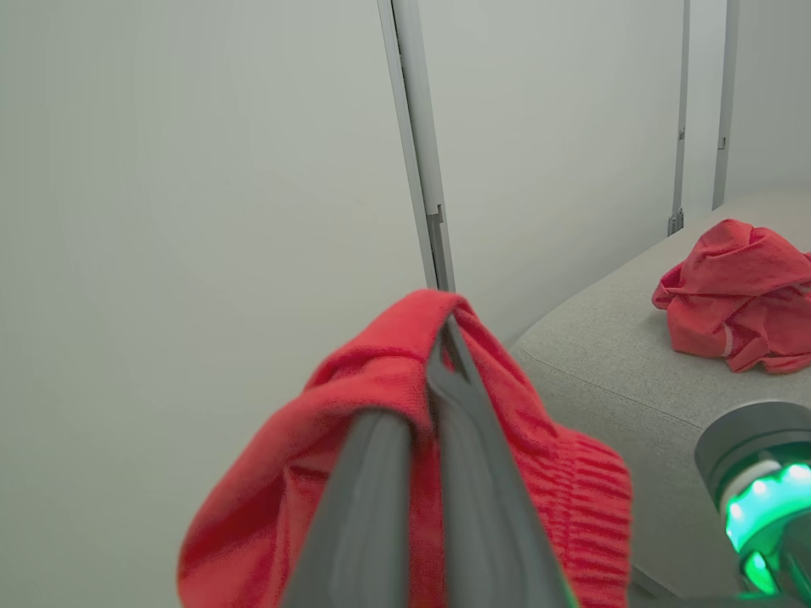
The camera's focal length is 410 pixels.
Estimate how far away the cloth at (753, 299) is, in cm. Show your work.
Physical span ≈ 14.4 cm
Endpoints: (729, 366), (777, 234)
Span in the image = sqrt((777 - 729)^2 + (366 - 234)^2) = 140 px
Depth = focal length * physical span / span in the image = 410 * 14.4 / 140 = 42.2 cm
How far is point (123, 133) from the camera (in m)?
0.442
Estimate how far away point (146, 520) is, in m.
0.530
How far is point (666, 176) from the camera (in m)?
1.420
